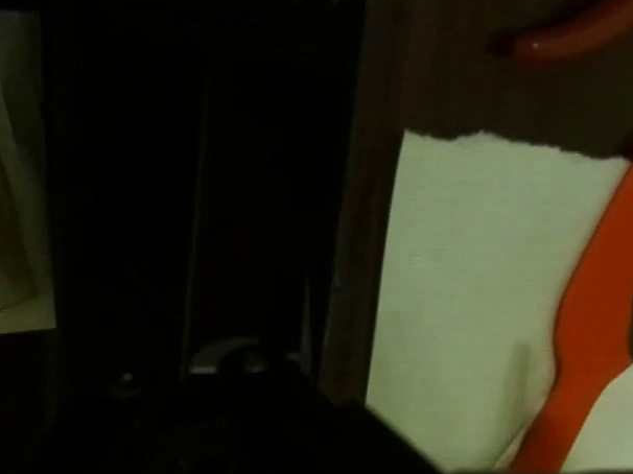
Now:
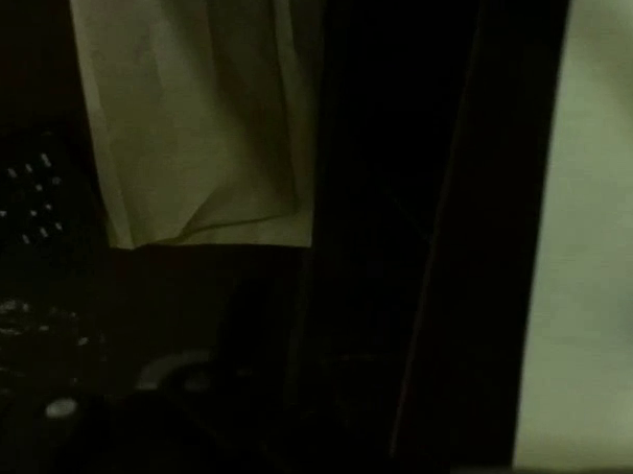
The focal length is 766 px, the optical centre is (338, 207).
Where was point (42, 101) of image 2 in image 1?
out of view
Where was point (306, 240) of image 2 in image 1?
[50, 322]
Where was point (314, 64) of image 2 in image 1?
[37, 150]
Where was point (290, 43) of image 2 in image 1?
[9, 132]
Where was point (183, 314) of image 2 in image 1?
out of view
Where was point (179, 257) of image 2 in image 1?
out of view
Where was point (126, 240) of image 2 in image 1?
out of view
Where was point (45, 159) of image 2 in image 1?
out of view
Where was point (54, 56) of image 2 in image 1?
out of view
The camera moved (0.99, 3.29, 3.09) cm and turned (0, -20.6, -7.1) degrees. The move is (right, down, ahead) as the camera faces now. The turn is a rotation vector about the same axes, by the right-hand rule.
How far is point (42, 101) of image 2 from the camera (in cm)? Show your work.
Same point in image 1: out of view, so can't triangulate
Depth ≈ 36.0 cm
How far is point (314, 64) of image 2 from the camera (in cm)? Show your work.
Same point in image 1: (37, 150)
Lens distortion: small
Corrected for the turn = (37, 150) rotated by (0, 20.6, 7.1) degrees = (334, 136)
Disparity in y = 136 - 64 = 72 px
Pixels from centre = 136 - 207 = -71 px
Depth = (focal length * move down - pixels from centre * move ahead) / disparity = (766 * 3.29 - (-71) * 3.09) / 72 = (2520.14 - (-219.39)) / 72 = 2739.53 / 72 = 38.0 cm
